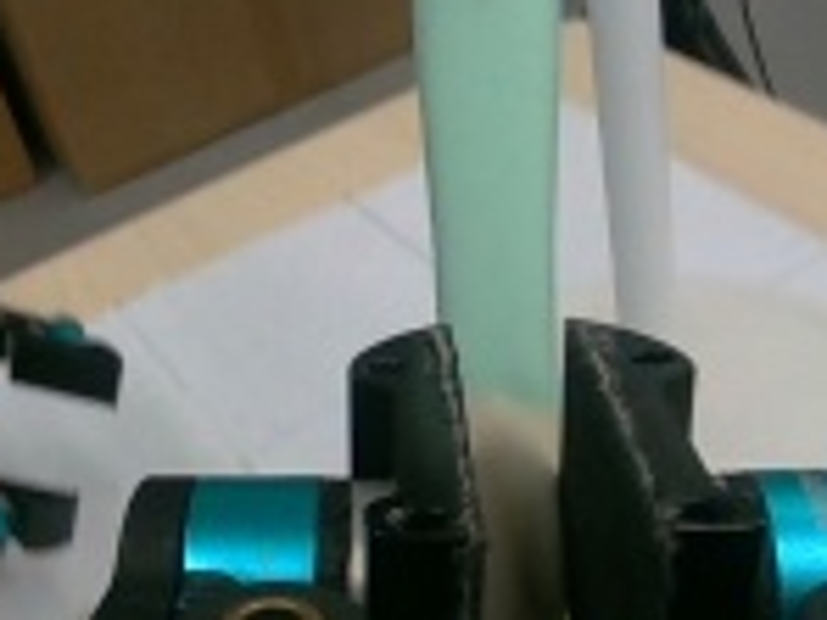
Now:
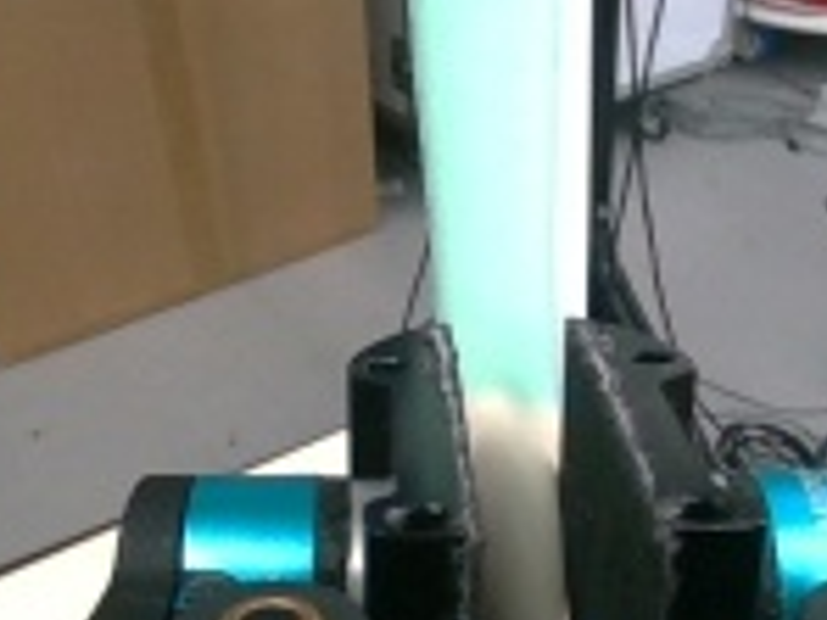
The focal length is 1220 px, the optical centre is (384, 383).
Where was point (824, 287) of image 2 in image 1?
out of view
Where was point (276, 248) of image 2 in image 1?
[352, 56]
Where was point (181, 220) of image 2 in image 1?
[254, 32]
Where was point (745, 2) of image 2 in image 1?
out of view
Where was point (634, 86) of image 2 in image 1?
out of view
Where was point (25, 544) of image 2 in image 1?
hidden
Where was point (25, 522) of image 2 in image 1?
hidden
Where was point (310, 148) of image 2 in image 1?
out of view
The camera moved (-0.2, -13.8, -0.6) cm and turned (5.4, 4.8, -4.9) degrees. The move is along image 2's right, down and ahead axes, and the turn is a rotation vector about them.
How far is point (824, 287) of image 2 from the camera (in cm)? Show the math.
Same point in image 1: out of view, so can't triangulate
Estimated depth ~ 203.2 cm
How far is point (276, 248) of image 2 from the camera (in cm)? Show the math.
Same point in image 1: (352, 56)
Lens distortion: small
Corrected for the turn = (352, 56) rotated by (-5.4, -4.8, 4.9) degrees = (274, 169)
Shift in y = 169 - 248 = -79 px
Pixels from centre = 169 - 383 = -214 px
Depth = (focal length * move down - pixels from centre * move ahead) / shift = (1220 * (-13.8) - (-214) * (-0.6)) / (-79) = (-16836 - 128.4) / (-79) = -16964.4 / (-79) = 214.7 cm
